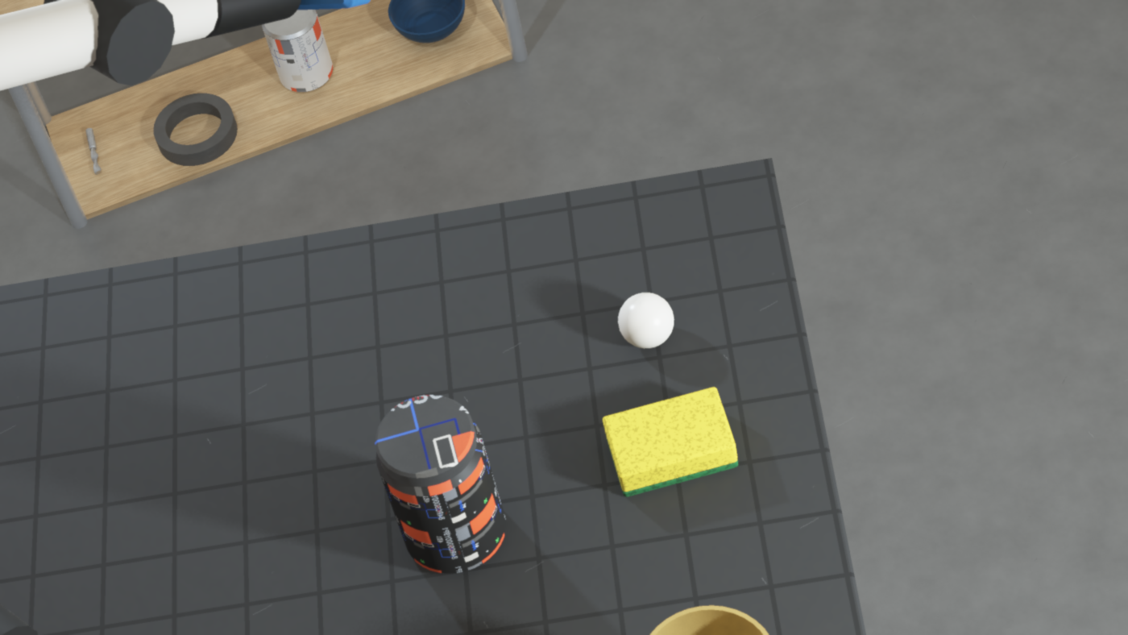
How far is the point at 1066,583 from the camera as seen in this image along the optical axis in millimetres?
2724

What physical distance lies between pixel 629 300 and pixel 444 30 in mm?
1514

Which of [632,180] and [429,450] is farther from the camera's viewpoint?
[632,180]

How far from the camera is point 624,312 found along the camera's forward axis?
1853 millimetres

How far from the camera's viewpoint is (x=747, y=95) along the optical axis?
3227mm

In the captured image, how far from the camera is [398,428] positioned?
170.4 cm

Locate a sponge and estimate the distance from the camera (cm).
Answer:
(670, 442), 178.5 cm

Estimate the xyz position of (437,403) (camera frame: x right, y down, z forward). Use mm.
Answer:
(-87, 59, 1712)

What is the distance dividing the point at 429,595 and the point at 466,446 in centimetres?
14.1

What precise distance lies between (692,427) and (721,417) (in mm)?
22

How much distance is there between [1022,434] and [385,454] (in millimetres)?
1328

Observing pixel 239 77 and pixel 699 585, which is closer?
pixel 699 585

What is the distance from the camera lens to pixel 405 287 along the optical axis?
1.944m

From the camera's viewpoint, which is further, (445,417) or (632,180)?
(632,180)

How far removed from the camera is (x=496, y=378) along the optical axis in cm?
187.7

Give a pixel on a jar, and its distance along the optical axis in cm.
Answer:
(440,483), 168.9 cm

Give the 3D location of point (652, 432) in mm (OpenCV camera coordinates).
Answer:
(64, 83, 1792)

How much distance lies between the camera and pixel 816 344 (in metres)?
2.969

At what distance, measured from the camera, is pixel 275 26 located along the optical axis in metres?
3.257
